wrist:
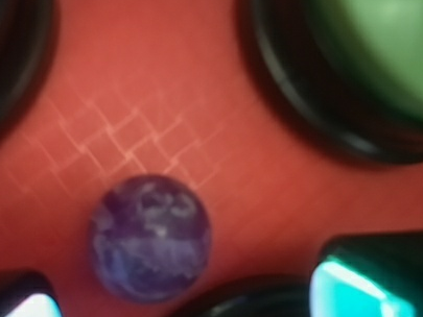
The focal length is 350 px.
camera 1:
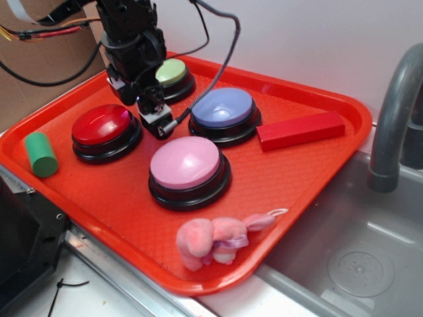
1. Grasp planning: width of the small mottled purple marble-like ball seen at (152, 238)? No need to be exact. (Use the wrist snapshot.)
Side to side, the width of the small mottled purple marble-like ball seen at (152, 238) is about 2 cm.
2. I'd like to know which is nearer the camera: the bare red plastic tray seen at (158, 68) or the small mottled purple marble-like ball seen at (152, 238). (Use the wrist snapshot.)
Checking the bare red plastic tray seen at (158, 68) against the small mottled purple marble-like ball seen at (152, 238), the one with less depth is the small mottled purple marble-like ball.
